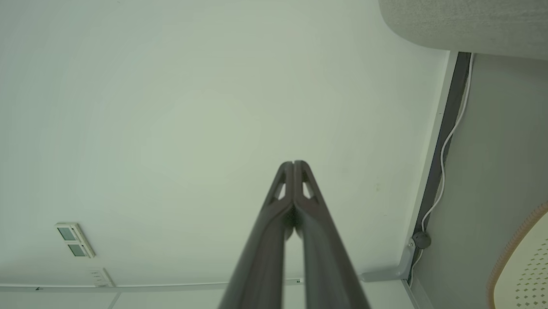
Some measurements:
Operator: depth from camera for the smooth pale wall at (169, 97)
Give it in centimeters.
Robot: ~67.3 cm.
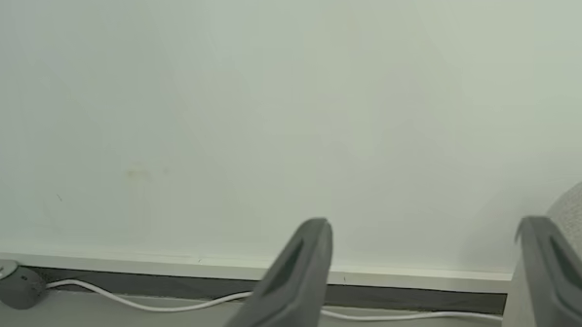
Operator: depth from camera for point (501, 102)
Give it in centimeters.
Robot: ~47.7 cm.
